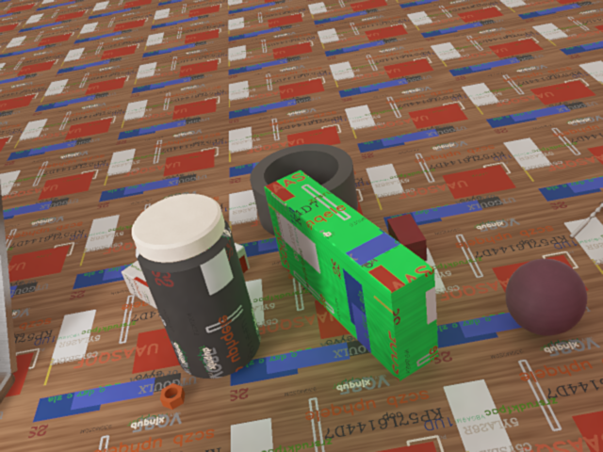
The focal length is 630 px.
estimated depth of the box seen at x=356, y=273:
45 centimetres.
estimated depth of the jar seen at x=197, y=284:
43 centimetres.
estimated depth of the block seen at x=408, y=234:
56 centimetres.
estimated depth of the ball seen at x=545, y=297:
44 centimetres.
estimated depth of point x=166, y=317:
46 centimetres.
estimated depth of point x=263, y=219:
63 centimetres.
